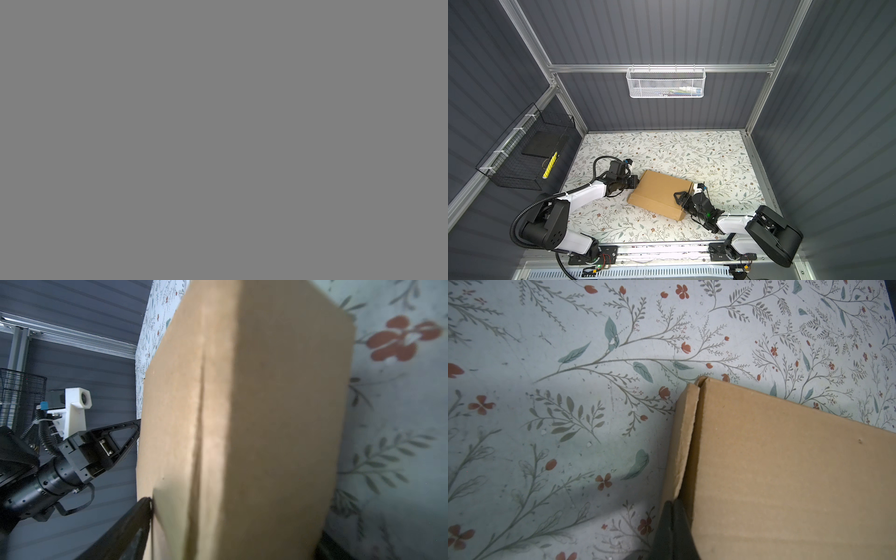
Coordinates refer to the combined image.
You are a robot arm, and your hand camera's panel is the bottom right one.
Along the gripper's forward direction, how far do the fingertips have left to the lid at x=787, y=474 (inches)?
Roughly 1.4 inches ahead of the tips.

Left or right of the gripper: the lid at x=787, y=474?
Right!

